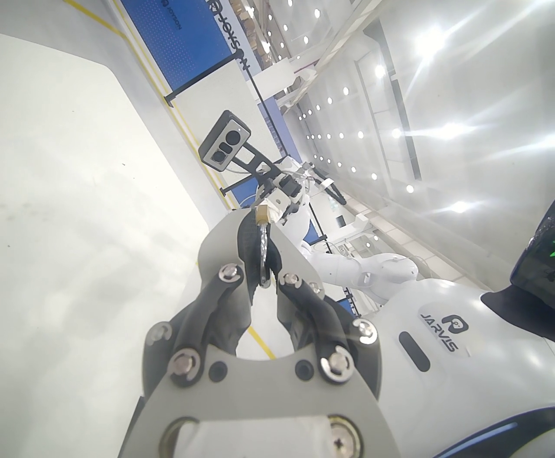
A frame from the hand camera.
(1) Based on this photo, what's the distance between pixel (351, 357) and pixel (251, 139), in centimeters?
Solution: Approximately 320.4 centimeters.
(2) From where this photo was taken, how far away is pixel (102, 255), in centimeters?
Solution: Approximately 34.0 centimeters.
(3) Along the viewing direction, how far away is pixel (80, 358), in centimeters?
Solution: Approximately 24.8 centimeters.
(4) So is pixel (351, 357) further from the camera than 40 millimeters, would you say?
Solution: Yes.
